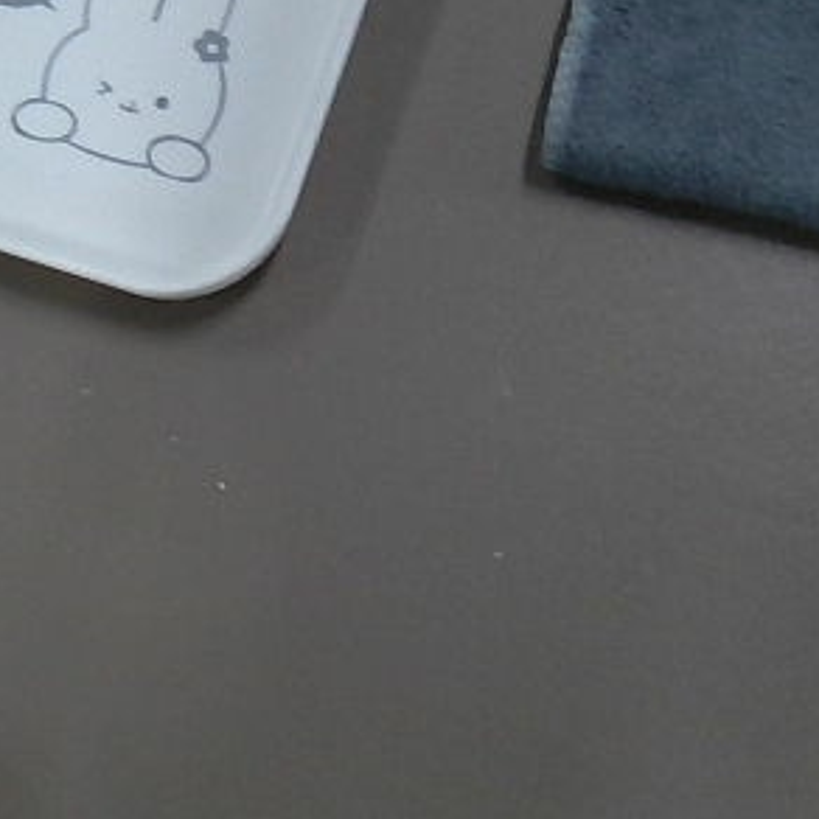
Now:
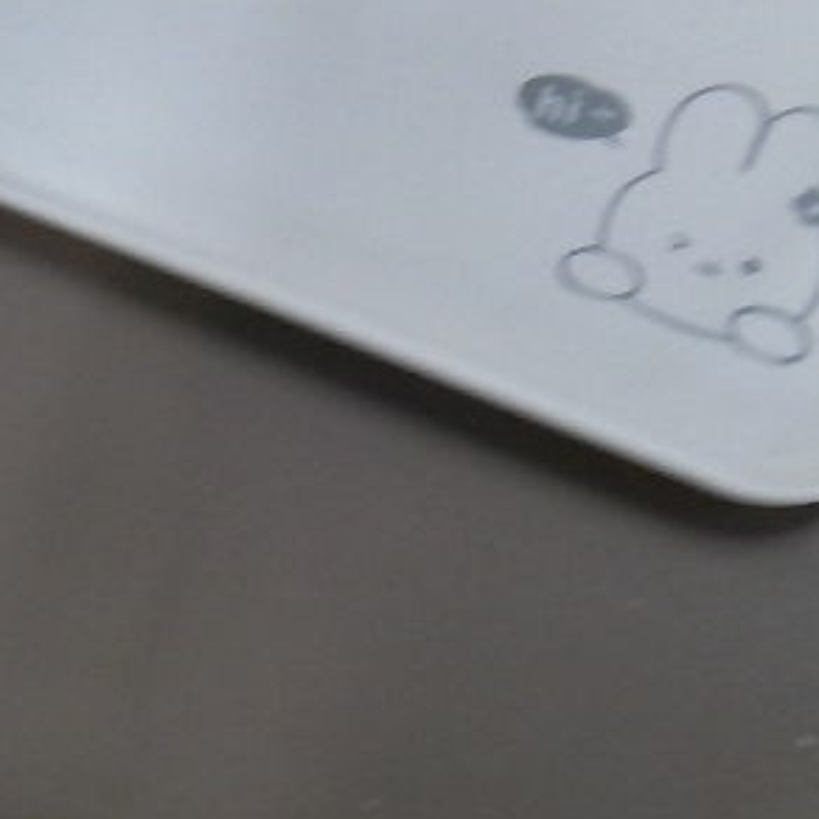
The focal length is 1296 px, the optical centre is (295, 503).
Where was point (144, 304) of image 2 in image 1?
out of view
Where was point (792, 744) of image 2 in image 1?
[205, 487]
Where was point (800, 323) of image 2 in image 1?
[201, 146]
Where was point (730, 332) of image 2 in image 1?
[148, 160]
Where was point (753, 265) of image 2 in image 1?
[163, 101]
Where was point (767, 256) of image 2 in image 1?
[174, 92]
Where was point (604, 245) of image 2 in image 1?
[45, 97]
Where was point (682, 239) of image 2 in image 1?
[107, 85]
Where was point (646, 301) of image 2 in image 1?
[80, 141]
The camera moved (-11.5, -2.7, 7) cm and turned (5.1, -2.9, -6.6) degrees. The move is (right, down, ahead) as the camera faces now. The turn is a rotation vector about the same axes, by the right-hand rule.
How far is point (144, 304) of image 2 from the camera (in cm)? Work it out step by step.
Match in image 1: out of view, so can't triangulate
Depth ≈ 33.1 cm
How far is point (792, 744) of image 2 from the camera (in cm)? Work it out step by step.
Match in image 1: (205, 487)
Lens distortion: small
With the camera's turn undone = (205, 487) rotated by (-5.1, 2.9, 6.6) degrees = (266, 596)
Parallax in x = 266 − 792 = -526 px
Pixels from centre = 266 − 295 = -29 px
Depth = (focal length × move right − pixels from centre × move ahead) ÷ parallax = (1296 × (-11.5) − (-29) × 7) ÷ (-526) = (-14904 − (-203)) ÷ (-526) = -14701 ÷ (-526) = 27.9 cm
